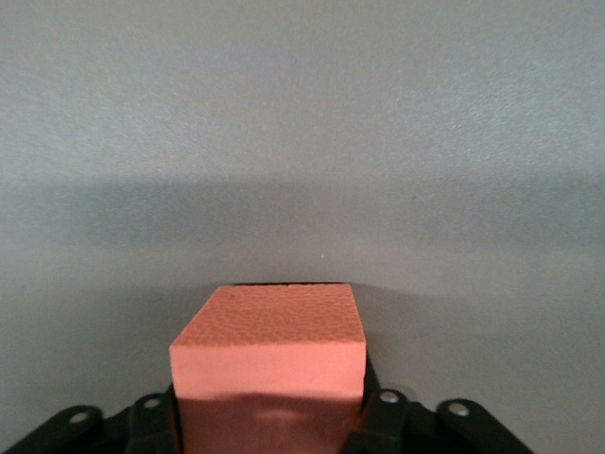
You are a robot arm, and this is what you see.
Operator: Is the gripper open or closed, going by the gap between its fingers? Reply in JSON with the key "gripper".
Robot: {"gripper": "open"}
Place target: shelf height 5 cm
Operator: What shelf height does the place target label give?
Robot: The label gives a shelf height of 5 cm.
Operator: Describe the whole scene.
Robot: An orange-pink block with a textured top sits between two black gripper fingers at the bottom of the view. Behind it is a plain grey surface with a darker band of shadow running across it.
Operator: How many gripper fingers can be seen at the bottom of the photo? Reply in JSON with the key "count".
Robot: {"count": 2}
Operator: I want to know how far the orange block at <270, 351> is from the camera. Give it in centimeters. Number only.
Robot: 11.4
